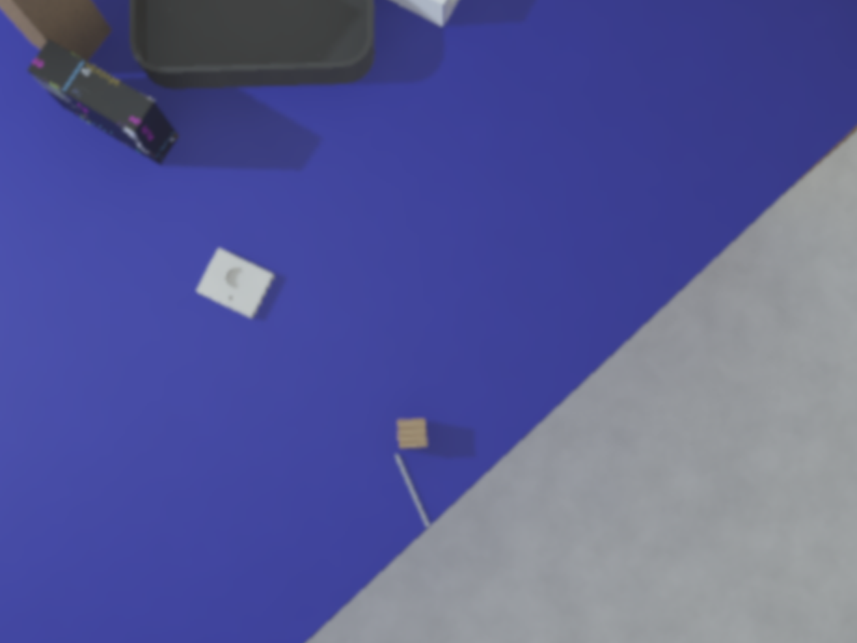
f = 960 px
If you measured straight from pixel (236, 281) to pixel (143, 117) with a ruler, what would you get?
18.8 cm
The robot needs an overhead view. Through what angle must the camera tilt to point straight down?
10°
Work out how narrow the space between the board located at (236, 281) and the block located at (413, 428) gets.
19.3 cm
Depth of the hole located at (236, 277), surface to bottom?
0.6 cm
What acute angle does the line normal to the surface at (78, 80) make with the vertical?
0°
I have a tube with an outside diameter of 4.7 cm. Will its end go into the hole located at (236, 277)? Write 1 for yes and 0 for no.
0
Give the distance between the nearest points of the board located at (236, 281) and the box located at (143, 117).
11.6 cm
